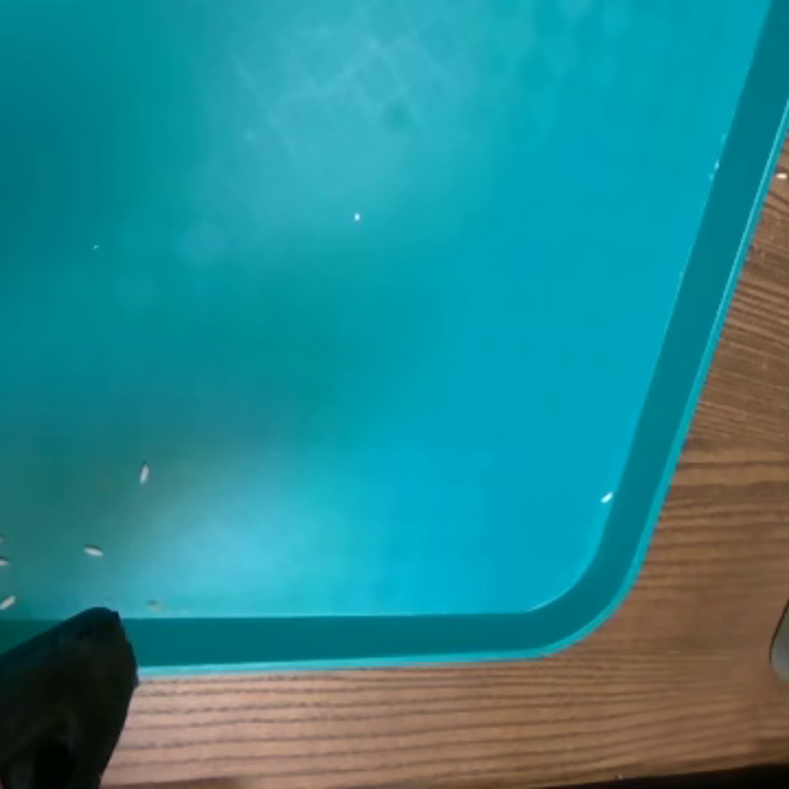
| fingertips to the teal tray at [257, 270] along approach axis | 15.9 cm |
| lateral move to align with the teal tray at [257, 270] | left 7.0 cm |
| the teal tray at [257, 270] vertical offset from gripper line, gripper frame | up 0.6 cm |
